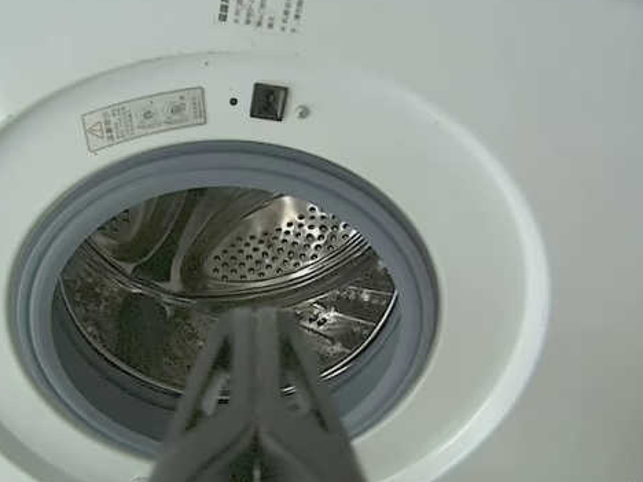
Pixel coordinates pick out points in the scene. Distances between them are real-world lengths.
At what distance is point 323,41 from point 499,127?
0.12m

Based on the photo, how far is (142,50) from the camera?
0.39 metres

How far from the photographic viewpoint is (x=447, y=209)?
19.45 inches

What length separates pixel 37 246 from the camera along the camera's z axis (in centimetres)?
46.8

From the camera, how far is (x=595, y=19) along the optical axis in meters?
0.41

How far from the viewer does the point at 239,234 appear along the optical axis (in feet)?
3.04

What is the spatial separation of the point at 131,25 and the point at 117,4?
1.3 cm

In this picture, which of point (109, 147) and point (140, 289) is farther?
point (140, 289)

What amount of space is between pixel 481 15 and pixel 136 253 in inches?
25.58

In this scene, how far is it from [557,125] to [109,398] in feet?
1.43

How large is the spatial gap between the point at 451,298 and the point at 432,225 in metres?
0.07

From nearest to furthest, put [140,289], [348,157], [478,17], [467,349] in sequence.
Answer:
[478,17] → [348,157] → [467,349] → [140,289]

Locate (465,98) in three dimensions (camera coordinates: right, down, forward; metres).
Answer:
(0.084, -0.085, 0.429)

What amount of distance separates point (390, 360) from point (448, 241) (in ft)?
0.43

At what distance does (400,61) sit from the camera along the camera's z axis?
411 millimetres

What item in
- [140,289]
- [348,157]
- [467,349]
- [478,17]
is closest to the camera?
[478,17]

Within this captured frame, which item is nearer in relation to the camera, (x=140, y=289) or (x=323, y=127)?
(x=323, y=127)

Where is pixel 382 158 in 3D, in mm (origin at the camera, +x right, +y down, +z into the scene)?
(39, -54, 467)

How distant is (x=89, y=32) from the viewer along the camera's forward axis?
0.38 metres

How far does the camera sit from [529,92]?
17.03 inches

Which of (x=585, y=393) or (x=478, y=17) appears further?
(x=585, y=393)

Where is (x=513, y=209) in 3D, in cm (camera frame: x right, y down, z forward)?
(13.1, -2.1, 49.4)

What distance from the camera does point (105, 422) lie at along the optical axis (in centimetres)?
58.5
